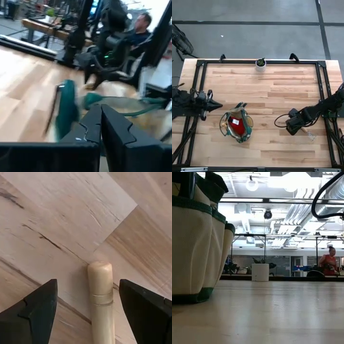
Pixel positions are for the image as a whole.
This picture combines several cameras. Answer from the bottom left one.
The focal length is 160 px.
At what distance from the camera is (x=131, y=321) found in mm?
91

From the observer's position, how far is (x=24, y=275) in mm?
117

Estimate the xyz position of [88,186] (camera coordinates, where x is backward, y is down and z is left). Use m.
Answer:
(-0.101, -0.047, -0.001)

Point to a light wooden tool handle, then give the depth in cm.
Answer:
(101, 297), 10.9 cm

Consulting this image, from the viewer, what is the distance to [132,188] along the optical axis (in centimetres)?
10.4

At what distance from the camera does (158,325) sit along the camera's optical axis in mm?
67

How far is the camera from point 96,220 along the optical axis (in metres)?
0.109

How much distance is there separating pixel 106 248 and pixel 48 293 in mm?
55

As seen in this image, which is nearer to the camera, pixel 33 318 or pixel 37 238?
pixel 33 318

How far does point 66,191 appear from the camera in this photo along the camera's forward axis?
101 millimetres

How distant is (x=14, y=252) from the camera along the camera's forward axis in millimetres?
111

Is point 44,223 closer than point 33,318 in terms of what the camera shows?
No

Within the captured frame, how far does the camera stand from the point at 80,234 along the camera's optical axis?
111 millimetres

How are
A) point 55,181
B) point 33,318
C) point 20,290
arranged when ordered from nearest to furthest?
point 33,318 < point 55,181 < point 20,290

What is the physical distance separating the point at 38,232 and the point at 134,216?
6.8 cm

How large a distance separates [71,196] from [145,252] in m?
0.067

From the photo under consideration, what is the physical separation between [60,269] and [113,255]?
0.134 feet

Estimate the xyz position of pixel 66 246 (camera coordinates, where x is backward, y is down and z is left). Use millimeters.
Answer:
(-113, -9, 15)
